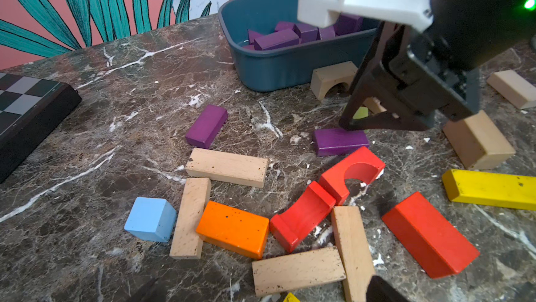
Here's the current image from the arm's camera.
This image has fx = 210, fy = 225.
Which side of the light blue cube at pixel (153, 214) do I nudge, right or left, so it ends up closer to the middle of the image? Answer in JSON.
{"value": "left"}
Would shifting the long yellow bar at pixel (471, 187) a little to the right in the picture bring it closer to the orange block at pixel (231, 228) there? Answer in JSON.
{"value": "no"}
If the long yellow bar stays put and the orange block at pixel (231, 228) is nudged so they touch, which way is the orange block at pixel (231, 228) nudged, right or left, as the camera sees it? Answer in JSON.
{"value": "right"}
Say someone nudges the light blue cube at pixel (153, 214) straight toward the middle of the picture. Would it slide left or right? Answer in JSON.
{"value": "right"}
Which sideways direction, right or left, would bring the gripper nearer to the tan block at pixel (482, 147) as the camera sees it? Answer in JSON.
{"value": "right"}
